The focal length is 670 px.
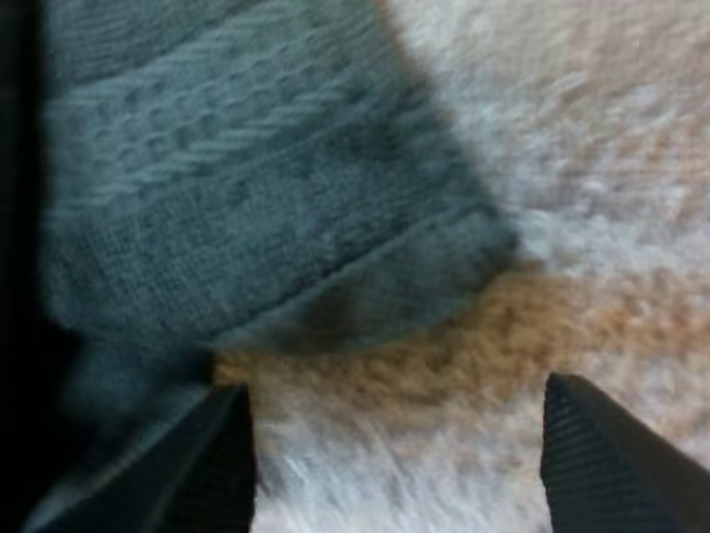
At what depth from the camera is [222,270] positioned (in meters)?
0.140

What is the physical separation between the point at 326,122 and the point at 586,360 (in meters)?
0.079

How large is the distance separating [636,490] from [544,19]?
107mm

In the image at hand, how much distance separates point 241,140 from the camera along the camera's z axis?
0.491ft

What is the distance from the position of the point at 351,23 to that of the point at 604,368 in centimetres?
9.5

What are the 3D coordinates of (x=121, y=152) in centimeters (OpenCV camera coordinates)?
(-5.0, -2.6, 14.1)

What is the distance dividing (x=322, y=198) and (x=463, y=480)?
0.243 feet

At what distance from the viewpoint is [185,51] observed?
5.95 inches

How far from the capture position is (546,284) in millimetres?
154

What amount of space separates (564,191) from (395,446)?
7.1cm

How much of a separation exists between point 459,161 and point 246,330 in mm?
61

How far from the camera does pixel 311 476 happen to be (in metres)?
0.167

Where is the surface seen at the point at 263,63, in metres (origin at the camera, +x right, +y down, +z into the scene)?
(-0.022, -0.047, 0.149)

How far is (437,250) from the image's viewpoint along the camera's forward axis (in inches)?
5.96

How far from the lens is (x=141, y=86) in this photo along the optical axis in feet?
0.482

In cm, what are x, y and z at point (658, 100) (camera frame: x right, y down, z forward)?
(6.3, -3.8, 14.6)

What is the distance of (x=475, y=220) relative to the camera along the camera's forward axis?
0.154 meters

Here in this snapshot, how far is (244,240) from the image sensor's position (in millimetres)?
139
